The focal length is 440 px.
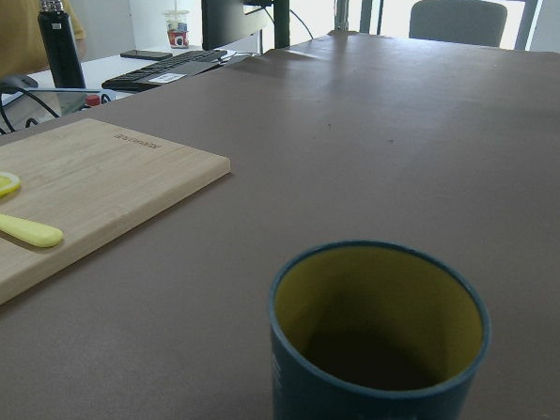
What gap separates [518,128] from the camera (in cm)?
60.8

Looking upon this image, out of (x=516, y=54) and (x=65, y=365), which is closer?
(x=65, y=365)

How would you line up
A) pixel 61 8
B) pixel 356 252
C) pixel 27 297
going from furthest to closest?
pixel 61 8, pixel 27 297, pixel 356 252

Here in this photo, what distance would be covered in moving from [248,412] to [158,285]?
0.413 feet

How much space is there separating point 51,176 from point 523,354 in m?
0.43

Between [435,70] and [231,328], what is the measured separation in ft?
2.66

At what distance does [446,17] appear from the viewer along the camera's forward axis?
216.5 centimetres

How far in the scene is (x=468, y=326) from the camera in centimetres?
16.8

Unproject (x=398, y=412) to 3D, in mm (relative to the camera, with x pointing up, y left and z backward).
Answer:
(-61, -36, -131)

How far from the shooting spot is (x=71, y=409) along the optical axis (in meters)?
0.23

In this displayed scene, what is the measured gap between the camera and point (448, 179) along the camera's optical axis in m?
0.47

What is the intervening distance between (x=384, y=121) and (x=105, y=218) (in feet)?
1.37

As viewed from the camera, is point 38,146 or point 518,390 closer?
point 518,390

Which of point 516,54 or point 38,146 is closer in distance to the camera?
point 38,146

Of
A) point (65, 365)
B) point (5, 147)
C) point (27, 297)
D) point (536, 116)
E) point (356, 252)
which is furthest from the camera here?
point (536, 116)

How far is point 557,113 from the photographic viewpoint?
2.189 feet

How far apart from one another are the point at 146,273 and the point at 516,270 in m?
0.28

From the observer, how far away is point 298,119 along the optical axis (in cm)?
63.6

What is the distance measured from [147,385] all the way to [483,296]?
0.23 meters

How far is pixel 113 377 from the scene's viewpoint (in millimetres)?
248

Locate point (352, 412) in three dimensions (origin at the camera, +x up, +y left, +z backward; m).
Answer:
(-0.063, -0.023, -0.135)

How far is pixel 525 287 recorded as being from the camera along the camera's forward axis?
31.5 centimetres

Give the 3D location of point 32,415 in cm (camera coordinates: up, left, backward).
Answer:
(-10.8, 12.9, -22.7)
